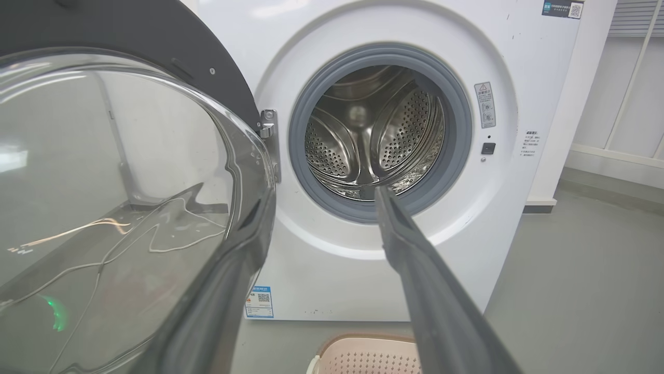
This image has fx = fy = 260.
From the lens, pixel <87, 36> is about 19.8 cm away.
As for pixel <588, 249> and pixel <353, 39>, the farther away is pixel <588, 249>.
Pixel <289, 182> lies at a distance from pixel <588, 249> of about 119.5 cm.
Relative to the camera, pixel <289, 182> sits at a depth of 51.5 cm.
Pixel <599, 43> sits 92.0 cm from the camera.
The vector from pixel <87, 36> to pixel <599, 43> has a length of 148.4 cm.
